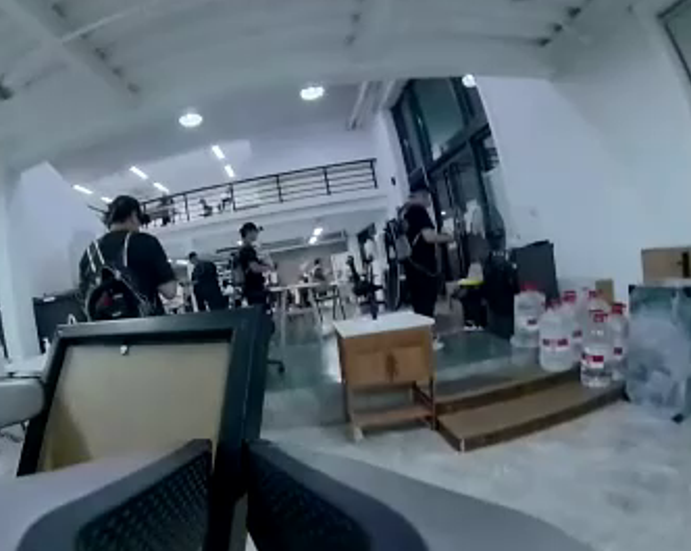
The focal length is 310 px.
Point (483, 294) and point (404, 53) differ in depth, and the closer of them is point (404, 53).
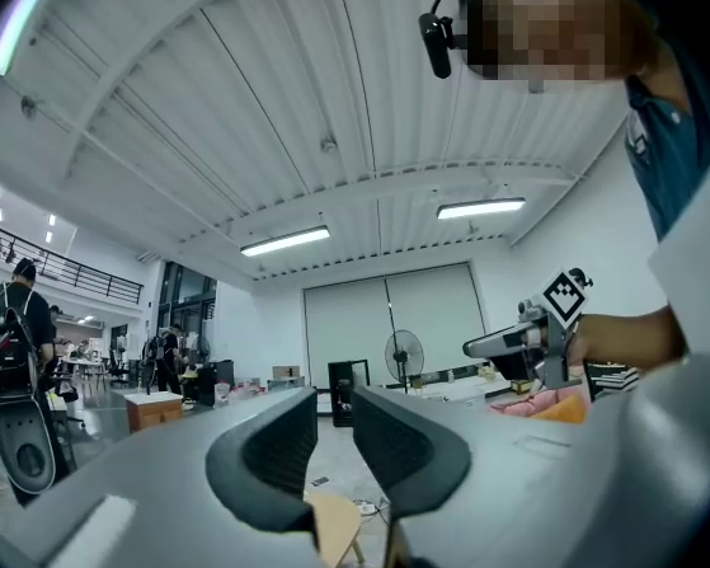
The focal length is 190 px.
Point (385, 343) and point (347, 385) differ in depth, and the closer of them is point (347, 385).
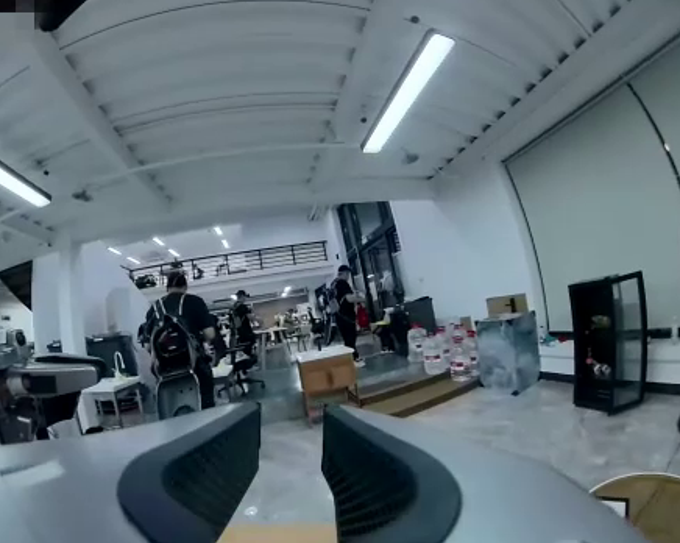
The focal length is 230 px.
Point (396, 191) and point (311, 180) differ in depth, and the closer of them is point (311, 180).
